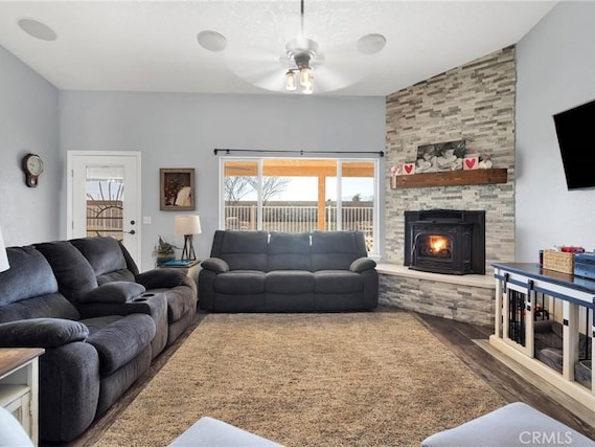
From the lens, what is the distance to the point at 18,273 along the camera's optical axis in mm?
2214

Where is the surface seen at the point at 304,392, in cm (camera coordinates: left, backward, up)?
(-5, -225, -112)

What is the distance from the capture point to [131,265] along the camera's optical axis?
144 inches

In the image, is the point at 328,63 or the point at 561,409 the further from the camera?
the point at 328,63

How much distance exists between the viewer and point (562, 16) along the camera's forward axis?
3.23m

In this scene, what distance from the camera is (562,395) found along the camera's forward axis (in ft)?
7.44

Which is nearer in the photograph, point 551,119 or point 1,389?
point 1,389

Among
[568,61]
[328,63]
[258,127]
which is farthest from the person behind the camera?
[258,127]

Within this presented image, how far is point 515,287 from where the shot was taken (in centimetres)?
290

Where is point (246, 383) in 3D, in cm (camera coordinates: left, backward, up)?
(36, -237, -112)

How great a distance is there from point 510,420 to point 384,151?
4348 millimetres

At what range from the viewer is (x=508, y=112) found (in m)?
4.03

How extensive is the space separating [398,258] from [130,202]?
4.07m

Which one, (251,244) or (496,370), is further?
(251,244)

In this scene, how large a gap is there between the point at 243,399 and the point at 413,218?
349cm

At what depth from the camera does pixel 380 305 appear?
15.1 ft

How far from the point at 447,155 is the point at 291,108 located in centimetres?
233

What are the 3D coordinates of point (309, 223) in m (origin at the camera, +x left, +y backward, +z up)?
(-0.18, -5.40, 0.00)

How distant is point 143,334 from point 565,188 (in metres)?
3.86

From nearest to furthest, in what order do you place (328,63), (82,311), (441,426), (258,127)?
(441,426), (82,311), (328,63), (258,127)

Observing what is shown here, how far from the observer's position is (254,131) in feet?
16.8

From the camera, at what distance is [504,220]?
4.06 metres

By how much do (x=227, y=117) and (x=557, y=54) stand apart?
4.02 meters
